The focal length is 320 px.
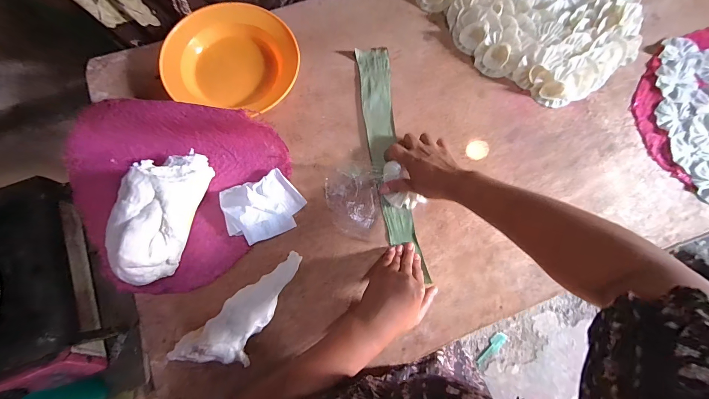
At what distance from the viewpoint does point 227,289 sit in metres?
0.48

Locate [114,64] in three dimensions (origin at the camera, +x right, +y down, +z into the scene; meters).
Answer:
(-0.427, -0.241, 0.566)

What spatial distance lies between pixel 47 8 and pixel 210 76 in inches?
13.43

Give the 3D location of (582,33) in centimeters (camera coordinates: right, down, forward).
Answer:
(39.5, -28.8, 55.1)

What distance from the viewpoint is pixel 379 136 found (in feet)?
1.78

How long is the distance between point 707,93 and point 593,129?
225 millimetres

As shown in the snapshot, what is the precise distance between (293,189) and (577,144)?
1.615 feet

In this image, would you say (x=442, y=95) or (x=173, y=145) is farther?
(x=442, y=95)

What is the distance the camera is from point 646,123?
559 millimetres

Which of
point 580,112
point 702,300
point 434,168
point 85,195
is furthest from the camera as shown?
point 580,112

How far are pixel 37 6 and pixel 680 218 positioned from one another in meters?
1.18

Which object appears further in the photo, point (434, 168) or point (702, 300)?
point (434, 168)

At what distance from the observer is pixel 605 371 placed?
0.686ft

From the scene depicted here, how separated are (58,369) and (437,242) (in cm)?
70.1

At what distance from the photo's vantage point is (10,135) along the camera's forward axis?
737mm

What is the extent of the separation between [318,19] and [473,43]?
0.29m

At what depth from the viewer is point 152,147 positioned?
51.1cm

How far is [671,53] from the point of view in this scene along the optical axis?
0.59 meters

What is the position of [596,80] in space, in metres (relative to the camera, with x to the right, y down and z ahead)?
(0.421, -0.208, 0.554)

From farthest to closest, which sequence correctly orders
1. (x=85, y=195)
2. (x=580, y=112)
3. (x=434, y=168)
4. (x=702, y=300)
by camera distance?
1. (x=580, y=112)
2. (x=85, y=195)
3. (x=434, y=168)
4. (x=702, y=300)

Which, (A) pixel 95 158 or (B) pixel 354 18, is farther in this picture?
(B) pixel 354 18

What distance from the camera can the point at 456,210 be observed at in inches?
20.59

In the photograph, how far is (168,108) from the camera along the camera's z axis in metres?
0.47
